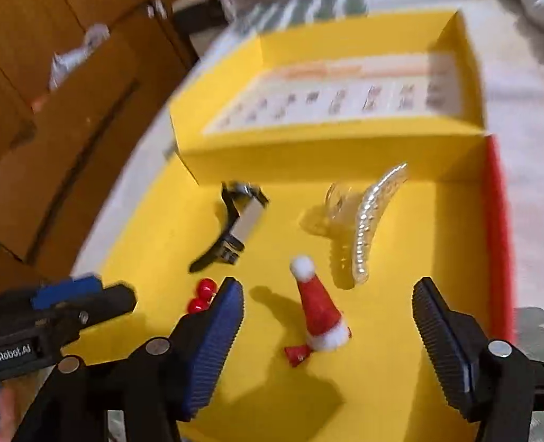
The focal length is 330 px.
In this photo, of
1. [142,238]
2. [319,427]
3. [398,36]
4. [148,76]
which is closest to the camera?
[319,427]

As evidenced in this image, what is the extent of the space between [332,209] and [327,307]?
0.087 meters

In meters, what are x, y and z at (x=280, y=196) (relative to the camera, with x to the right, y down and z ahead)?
(0.008, -0.024, 0.323)

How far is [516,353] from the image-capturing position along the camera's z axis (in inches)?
2.45

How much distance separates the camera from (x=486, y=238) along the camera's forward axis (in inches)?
8.14

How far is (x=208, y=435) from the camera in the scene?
0.200 meters

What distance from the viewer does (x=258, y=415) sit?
198mm

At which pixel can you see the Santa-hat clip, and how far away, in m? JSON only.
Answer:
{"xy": [321, 311], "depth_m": 0.189}

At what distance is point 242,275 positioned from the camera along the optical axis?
0.918ft

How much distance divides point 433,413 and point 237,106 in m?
0.380

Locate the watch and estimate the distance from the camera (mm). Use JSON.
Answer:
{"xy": [236, 227], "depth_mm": 289}

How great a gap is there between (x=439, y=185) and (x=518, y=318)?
0.436 feet

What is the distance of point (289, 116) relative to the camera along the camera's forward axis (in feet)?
1.054

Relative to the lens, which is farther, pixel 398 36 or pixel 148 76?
pixel 148 76

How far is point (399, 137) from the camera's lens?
24.1 centimetres

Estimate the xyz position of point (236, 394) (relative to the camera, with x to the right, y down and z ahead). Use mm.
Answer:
(-30, 125, 214)

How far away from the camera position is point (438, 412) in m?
0.153

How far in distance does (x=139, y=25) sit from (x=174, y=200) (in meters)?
1.303

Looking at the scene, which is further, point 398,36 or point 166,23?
point 166,23
